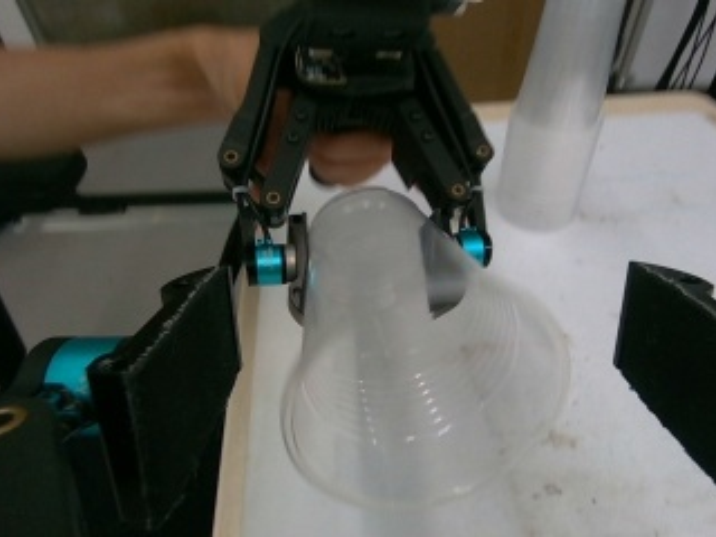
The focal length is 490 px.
> Camera distance of the spot at (x=173, y=112)?
A. 0.168m
B. 0.320m
B. 0.320m
> the depth at the spot at (x=157, y=86)?
A. 0.307m
B. 0.149m
A. 0.307m
> Range to the spot at (x=580, y=247)?
A. 0.255m
B. 0.596m
C. 0.390m
C. 0.390m
> Say the depth of the spot at (x=106, y=450).
A. 0.065m
B. 0.037m
C. 0.021m
A. 0.065m
